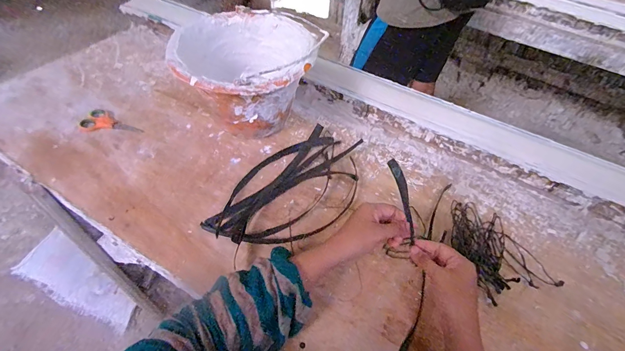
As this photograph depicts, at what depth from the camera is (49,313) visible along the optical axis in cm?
113.1

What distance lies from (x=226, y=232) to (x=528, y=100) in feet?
7.616

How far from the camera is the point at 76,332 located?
45.13 inches

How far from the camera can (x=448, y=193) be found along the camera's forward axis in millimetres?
582

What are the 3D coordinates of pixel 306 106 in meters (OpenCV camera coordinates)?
(-0.014, -0.157, 0.722)

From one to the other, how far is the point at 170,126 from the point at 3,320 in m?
1.108

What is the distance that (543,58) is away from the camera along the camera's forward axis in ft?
6.724

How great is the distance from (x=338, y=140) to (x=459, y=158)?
25.1cm

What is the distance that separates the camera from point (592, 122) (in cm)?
201.6

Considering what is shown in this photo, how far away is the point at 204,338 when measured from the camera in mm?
357

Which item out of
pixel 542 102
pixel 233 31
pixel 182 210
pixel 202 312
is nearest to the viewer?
pixel 202 312

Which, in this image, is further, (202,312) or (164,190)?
(164,190)

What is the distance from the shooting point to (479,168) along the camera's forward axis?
0.635 metres

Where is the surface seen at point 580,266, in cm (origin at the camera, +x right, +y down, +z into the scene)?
(43.7, 14.8, 51.6)

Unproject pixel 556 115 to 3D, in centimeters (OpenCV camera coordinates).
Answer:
(159.6, -38.9, 206.4)

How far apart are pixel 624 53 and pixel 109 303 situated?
2.035 meters

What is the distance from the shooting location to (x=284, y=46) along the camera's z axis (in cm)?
63.1

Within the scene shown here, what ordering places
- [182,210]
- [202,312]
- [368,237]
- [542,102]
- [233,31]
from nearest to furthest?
[202,312] < [368,237] < [182,210] < [233,31] < [542,102]

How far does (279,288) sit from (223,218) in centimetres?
17.3

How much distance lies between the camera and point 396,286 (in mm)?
471

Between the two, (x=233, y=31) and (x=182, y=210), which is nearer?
(x=182, y=210)

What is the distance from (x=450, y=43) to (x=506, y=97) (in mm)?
1258

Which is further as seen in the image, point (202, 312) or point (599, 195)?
point (599, 195)
